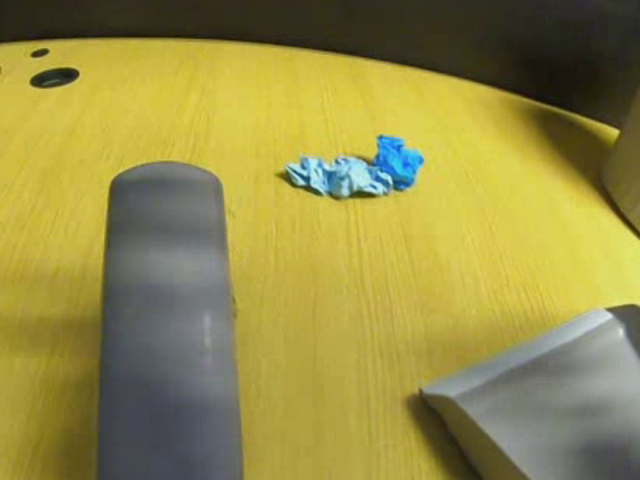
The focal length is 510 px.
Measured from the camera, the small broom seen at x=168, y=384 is 102 millimetres away.
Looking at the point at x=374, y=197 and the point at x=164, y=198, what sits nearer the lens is the point at x=164, y=198.
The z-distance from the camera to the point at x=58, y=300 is 255 millimetres.
